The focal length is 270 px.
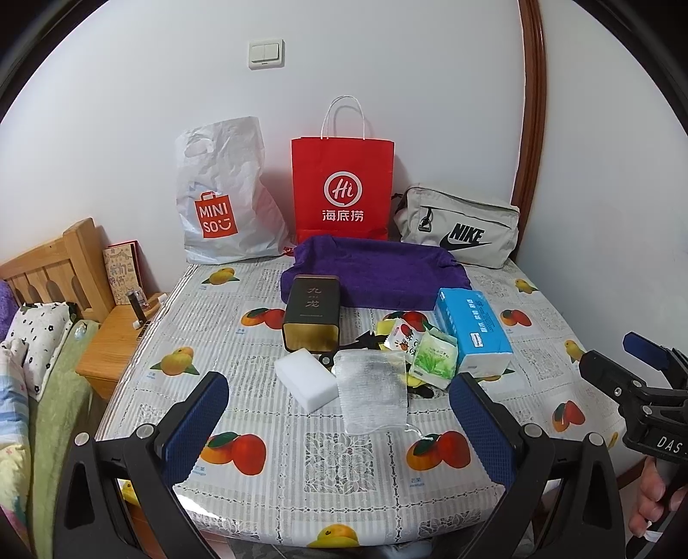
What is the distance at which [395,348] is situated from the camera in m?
0.340

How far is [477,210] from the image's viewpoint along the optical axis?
1.929 feet

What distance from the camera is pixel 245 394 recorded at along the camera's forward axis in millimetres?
320

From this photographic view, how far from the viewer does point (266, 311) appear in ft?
1.517

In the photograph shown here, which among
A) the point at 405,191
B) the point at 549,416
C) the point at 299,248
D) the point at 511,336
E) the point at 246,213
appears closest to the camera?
the point at 549,416

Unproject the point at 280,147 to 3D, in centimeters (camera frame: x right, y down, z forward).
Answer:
(-15.3, -39.5, 59.6)

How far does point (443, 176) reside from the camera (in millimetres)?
678

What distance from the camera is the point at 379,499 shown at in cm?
22.0

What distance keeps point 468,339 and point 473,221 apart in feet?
1.272

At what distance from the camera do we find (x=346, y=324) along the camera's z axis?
1.462 ft

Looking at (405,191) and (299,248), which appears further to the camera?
(405,191)

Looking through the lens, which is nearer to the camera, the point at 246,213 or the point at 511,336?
the point at 511,336

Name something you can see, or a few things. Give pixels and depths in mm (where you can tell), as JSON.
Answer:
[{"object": "blue tissue pack", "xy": [472, 329], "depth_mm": 354}, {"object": "bench", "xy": [301, 465], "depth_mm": 252}, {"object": "snack packets", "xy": [419, 349], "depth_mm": 325}, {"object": "white sponge", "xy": [306, 381], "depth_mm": 312}, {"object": "mesh pouch", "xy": [372, 396]}]

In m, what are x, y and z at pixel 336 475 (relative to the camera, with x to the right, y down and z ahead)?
(-0.003, 0.195, 0.243)

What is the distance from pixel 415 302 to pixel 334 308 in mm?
170

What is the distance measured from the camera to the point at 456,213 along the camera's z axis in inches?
23.26

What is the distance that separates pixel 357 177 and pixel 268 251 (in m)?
0.265

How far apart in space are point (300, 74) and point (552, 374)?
33.70 inches
